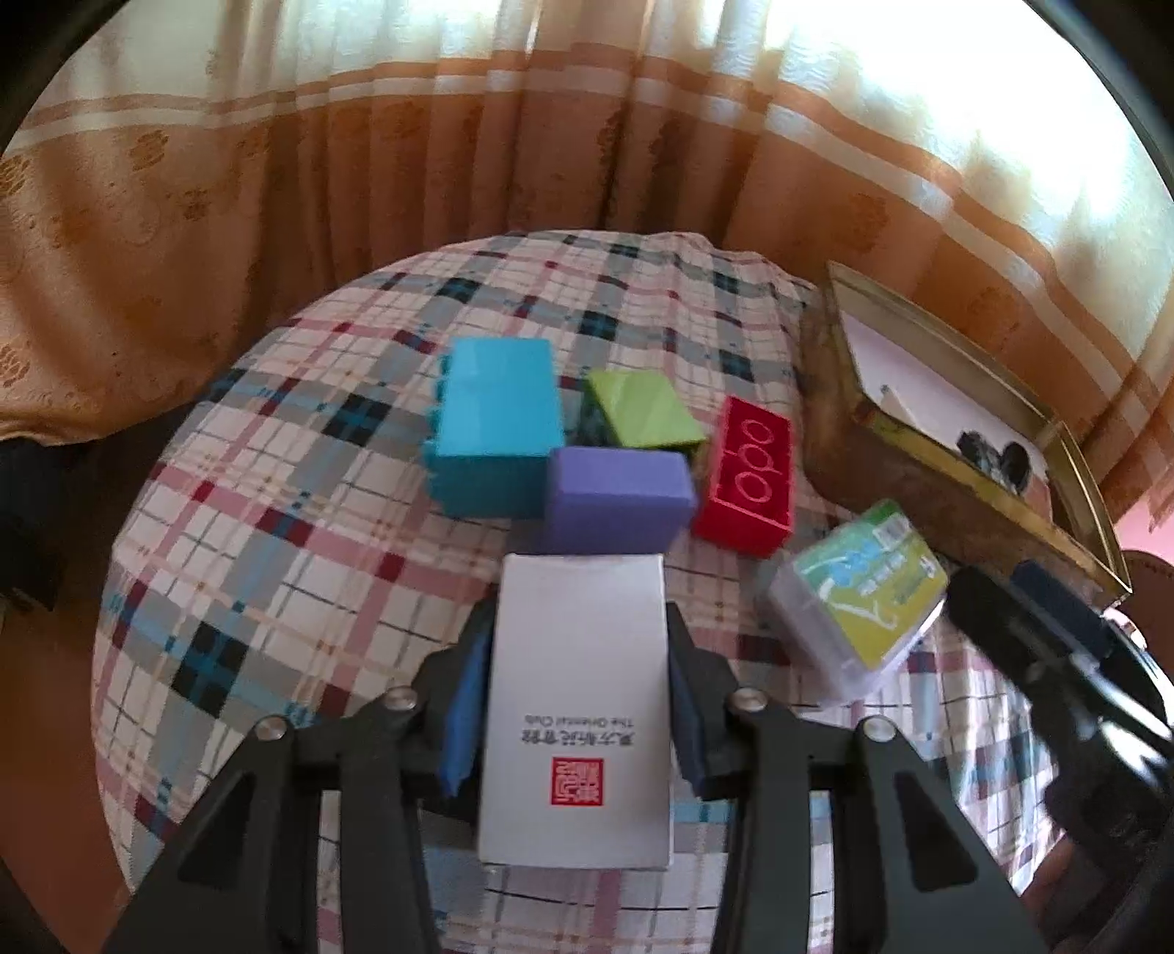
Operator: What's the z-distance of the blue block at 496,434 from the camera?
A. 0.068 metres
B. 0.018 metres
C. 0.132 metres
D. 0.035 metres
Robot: C.
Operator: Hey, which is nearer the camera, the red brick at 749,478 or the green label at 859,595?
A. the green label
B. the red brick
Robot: A.
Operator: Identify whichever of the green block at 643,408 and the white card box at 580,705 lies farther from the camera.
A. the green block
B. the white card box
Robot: A.
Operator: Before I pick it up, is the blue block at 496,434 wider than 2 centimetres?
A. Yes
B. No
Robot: A.
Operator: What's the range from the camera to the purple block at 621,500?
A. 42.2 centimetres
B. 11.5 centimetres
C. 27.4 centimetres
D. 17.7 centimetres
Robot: B.
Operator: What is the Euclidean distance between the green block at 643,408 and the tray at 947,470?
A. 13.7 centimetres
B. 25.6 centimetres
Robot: A.
